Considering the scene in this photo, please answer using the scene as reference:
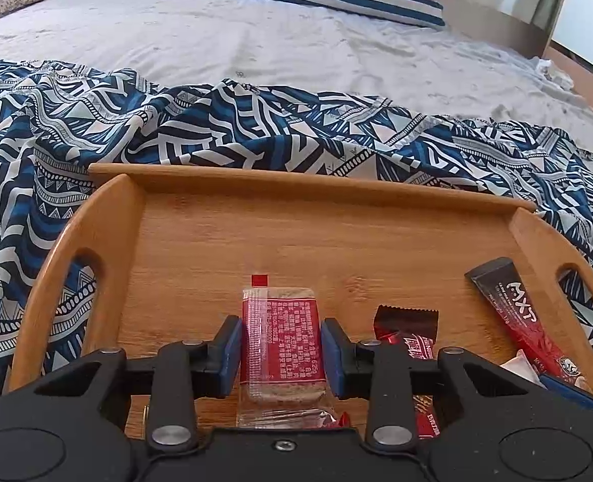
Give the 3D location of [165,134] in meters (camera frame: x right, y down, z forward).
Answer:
(-0.107, -0.088, 0.289)

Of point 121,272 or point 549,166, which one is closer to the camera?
point 121,272

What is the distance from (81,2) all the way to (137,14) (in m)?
0.313

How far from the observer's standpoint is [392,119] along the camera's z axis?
1.294ft

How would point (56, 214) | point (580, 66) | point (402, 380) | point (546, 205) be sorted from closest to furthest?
point (402, 380) → point (56, 214) → point (546, 205) → point (580, 66)

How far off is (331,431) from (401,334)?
123 millimetres

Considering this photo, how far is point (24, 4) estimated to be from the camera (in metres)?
0.750

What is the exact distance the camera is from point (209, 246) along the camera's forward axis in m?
0.216

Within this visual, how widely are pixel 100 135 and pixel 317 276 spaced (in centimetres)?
22.2

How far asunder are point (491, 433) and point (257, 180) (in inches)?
8.34

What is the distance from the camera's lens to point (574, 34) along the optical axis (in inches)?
37.58

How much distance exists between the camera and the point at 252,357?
138 mm

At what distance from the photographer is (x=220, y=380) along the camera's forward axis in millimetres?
95

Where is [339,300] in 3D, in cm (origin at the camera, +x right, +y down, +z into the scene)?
(2.4, 3.3, 20.6)

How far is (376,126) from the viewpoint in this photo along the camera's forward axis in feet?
1.255

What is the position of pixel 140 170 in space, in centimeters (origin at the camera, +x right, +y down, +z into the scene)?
(-10.1, -4.6, 22.8)

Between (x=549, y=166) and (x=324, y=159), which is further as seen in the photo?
(x=549, y=166)

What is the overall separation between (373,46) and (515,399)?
74.4cm

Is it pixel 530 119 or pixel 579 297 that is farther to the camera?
pixel 530 119

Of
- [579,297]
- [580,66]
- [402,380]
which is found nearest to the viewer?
[402,380]

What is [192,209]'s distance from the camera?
0.764 feet

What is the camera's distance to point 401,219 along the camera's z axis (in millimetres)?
266

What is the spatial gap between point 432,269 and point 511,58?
3.835 ft
